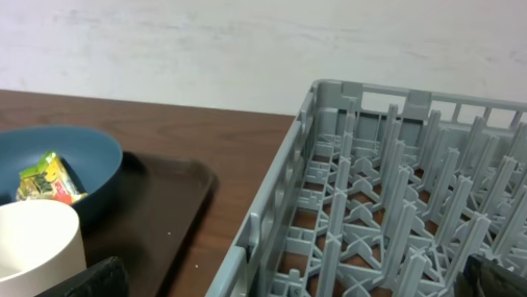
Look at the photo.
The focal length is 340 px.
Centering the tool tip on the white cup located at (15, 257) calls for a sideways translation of 19.3 cm to the left.
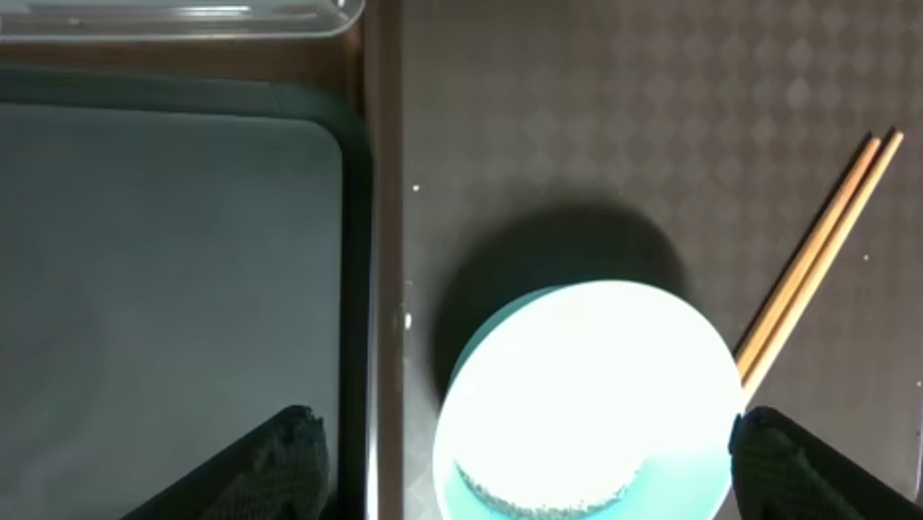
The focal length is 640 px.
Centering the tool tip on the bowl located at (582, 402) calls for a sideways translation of 2.4 cm to the right.
